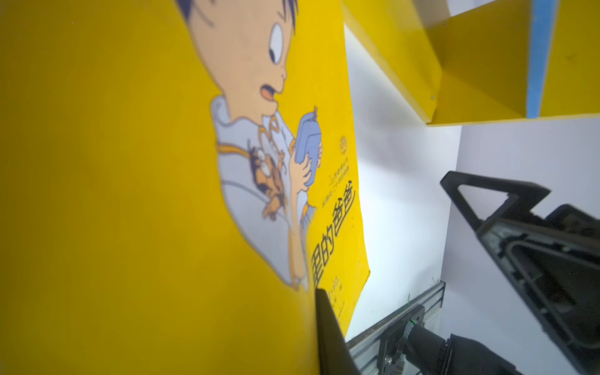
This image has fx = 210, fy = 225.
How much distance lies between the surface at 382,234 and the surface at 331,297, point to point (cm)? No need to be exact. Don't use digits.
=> twenty centimetres
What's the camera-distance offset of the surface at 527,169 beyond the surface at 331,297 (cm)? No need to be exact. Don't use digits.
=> forty centimetres
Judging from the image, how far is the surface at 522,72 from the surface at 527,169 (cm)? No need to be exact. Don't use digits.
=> thirty-six centimetres
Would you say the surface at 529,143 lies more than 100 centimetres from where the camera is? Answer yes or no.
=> no
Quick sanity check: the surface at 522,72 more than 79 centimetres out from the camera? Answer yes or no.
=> no
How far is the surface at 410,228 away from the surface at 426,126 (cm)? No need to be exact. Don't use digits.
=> eighteen centimetres
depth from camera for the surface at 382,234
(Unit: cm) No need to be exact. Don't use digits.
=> thirty-one centimetres
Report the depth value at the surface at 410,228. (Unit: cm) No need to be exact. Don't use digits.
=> thirty-nine centimetres
